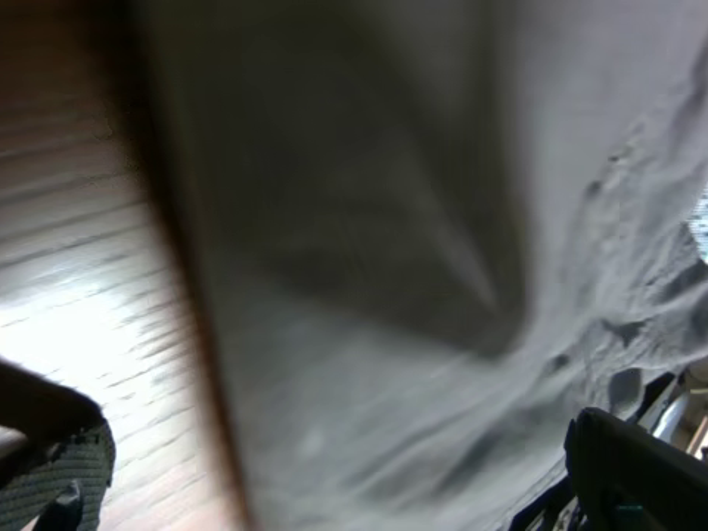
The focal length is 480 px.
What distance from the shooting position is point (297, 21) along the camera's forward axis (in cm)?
8.1

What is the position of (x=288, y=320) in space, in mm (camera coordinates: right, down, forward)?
(-15, 13, 111)

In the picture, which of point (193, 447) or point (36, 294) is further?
point (193, 447)

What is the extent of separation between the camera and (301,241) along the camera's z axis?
10.2 centimetres

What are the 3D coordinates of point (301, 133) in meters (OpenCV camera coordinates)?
(-0.010, -0.025, 0.091)

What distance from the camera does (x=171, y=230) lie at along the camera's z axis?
0.084 metres

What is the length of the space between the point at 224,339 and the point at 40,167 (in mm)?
49

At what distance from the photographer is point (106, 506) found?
0.100m

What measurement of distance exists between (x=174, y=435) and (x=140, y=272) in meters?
0.042

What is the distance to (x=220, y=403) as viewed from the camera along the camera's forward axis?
11.0cm

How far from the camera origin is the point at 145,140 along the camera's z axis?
75 millimetres

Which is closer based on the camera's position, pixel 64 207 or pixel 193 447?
pixel 64 207

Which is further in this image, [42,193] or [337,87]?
[337,87]

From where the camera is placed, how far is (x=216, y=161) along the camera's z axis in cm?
8.3

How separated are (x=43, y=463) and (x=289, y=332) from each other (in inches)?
2.17

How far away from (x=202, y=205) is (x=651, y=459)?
0.275ft

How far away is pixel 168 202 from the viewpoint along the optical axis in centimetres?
8.2

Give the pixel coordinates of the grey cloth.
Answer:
(456,295)
